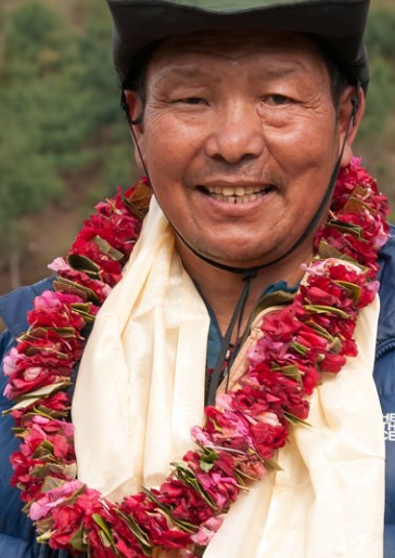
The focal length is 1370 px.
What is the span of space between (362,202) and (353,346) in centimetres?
31

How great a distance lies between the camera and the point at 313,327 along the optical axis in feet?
7.57

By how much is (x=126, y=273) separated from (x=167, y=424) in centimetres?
34

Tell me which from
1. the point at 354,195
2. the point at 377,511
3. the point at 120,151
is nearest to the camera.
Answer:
the point at 377,511

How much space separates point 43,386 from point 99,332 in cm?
14

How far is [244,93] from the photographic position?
2296 millimetres

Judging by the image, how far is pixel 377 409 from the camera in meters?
2.19

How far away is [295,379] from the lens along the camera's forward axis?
7.42ft

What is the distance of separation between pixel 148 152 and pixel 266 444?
0.55 m

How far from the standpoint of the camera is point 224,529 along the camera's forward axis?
2.20 meters

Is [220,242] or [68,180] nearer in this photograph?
[220,242]

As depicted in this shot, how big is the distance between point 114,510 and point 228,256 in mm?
477

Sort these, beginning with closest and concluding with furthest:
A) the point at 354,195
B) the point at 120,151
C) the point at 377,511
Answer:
the point at 377,511, the point at 354,195, the point at 120,151

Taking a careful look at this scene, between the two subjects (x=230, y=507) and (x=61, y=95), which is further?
(x=61, y=95)

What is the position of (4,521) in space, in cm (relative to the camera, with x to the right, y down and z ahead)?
(-33, 42, 235)

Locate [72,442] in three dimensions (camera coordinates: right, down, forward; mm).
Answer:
(-220, 288, 2397)

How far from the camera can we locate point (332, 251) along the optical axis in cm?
240

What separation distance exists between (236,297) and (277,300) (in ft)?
0.31

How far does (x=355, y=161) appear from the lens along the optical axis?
8.56ft

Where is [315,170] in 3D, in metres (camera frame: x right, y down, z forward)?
(0.20, -0.18, 2.35)

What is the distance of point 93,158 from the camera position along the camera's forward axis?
44.9m

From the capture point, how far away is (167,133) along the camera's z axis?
7.64ft

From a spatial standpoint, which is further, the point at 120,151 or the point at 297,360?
the point at 120,151
